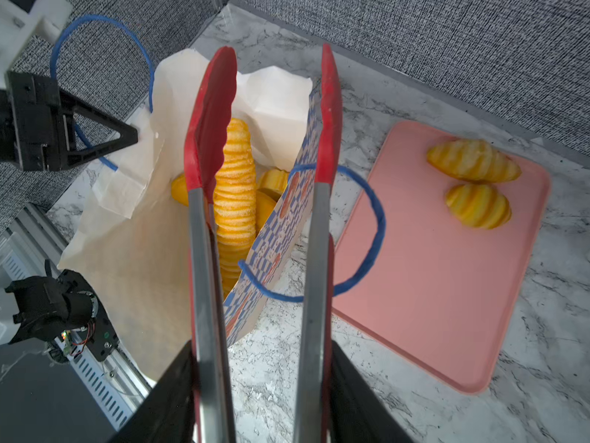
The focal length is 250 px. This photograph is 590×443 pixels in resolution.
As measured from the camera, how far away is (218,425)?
0.230 feet

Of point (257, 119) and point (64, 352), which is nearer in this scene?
point (257, 119)

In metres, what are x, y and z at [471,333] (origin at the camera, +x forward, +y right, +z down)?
(0.430, 0.269, 0.162)

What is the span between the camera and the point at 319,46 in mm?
592

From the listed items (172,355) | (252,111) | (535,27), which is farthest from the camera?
(535,27)

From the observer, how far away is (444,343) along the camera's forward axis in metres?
0.428

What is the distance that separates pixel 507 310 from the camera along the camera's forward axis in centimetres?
43.4

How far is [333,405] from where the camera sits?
81 millimetres

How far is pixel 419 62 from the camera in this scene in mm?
547

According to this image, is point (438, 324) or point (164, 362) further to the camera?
point (438, 324)

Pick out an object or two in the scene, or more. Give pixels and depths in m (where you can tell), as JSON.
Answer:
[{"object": "long ridged baguette", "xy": [235, 192], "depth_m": 0.306}, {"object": "blue cord handle", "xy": [381, 220]}, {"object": "pink tray", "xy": [436, 287], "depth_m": 0.448}]

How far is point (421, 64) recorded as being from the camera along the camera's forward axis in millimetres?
549

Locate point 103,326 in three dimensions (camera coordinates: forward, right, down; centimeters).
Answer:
(43.9, -37.1, 19.1)

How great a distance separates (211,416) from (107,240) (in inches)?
10.17

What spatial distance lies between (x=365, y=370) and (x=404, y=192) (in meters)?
0.296

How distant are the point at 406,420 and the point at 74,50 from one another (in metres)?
0.893

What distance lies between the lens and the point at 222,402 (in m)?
0.072

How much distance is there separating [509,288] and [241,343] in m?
0.445
